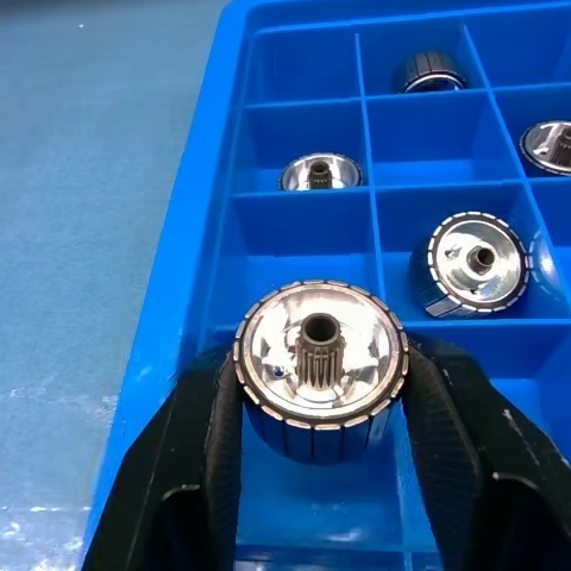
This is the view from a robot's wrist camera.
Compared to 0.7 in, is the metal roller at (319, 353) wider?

Yes

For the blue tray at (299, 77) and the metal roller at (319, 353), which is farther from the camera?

The blue tray

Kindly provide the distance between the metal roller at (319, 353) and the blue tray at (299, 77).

180 mm

